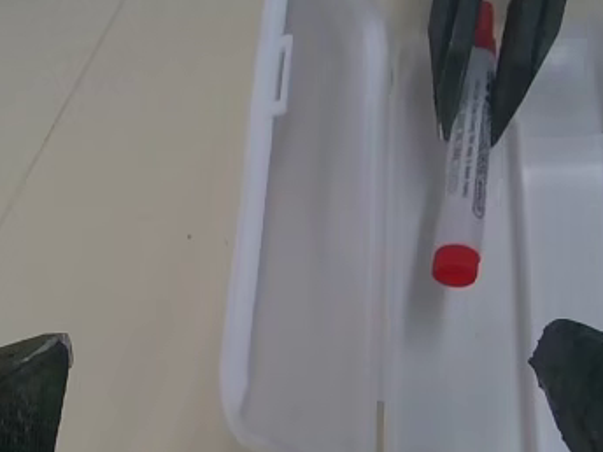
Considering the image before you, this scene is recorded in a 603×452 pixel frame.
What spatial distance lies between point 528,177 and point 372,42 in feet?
0.289

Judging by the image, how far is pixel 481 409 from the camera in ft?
0.799

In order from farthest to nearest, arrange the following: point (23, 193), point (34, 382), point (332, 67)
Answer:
point (23, 193), point (332, 67), point (34, 382)

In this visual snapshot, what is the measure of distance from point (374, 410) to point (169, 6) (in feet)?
0.849

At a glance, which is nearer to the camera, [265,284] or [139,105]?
[265,284]

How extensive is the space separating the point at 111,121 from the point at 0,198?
0.227 ft

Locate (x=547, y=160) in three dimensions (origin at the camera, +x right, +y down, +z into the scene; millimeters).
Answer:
(98, -26, 288)

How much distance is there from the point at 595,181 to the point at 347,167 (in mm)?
98

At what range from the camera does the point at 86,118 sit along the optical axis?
364mm

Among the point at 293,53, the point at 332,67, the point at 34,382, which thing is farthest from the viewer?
the point at 332,67

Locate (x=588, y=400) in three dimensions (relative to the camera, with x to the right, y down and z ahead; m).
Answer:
(0.037, 0.022, 0.089)

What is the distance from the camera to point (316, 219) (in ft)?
0.744

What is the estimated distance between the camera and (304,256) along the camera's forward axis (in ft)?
0.697

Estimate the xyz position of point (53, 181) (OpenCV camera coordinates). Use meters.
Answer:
(-0.125, -0.023, 0.346)

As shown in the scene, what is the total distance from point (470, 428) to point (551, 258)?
0.240 feet

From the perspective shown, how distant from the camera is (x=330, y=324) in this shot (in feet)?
0.760

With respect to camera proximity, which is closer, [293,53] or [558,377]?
[558,377]

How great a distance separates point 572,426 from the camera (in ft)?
0.305

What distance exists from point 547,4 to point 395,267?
0.105 m

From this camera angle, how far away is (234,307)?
16.3 centimetres

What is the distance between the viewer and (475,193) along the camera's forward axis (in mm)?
243

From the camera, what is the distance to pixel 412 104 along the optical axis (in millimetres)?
312

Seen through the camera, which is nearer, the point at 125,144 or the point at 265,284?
the point at 265,284
